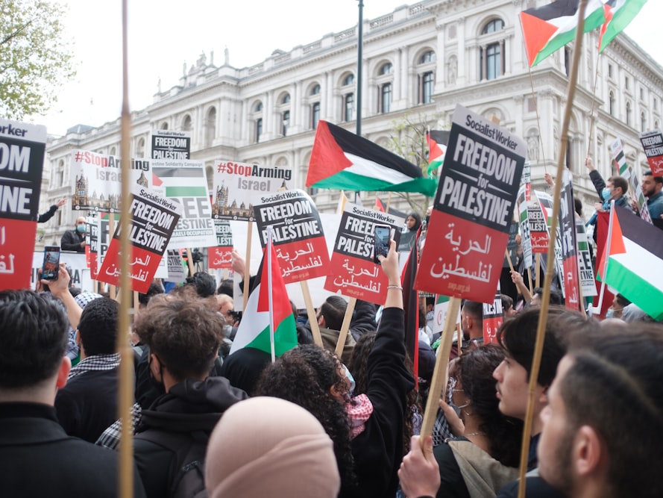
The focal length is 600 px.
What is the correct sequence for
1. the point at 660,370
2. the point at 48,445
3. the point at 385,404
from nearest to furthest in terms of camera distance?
1. the point at 660,370
2. the point at 48,445
3. the point at 385,404

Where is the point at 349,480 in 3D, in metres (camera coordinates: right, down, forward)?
(0.07, 0.85, 2.21)

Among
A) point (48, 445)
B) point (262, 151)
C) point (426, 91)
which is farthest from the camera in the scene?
point (262, 151)

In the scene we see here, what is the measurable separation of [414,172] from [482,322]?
1.29 metres

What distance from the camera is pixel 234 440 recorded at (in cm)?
116

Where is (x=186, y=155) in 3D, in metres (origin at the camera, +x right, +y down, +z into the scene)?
(-1.76, -1.13, 7.30)

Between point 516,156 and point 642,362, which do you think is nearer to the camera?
point 642,362

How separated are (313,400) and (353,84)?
38587 mm

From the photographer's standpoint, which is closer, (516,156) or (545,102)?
(516,156)

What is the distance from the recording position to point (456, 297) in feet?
7.77

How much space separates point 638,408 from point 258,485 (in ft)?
2.46

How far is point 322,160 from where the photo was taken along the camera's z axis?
458cm

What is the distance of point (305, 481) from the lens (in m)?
1.16

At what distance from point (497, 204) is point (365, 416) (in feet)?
3.45

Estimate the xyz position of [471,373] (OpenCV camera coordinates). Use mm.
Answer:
(576, 512, 2491)

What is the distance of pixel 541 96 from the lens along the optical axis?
29262 millimetres

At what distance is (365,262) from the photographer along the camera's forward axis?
4644 mm

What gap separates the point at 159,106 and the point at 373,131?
2188 centimetres

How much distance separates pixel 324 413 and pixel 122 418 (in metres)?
1.28

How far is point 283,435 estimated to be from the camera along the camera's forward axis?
116 centimetres

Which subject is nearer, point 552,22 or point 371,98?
point 552,22

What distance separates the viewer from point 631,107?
122 feet

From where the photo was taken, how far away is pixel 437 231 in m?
2.42
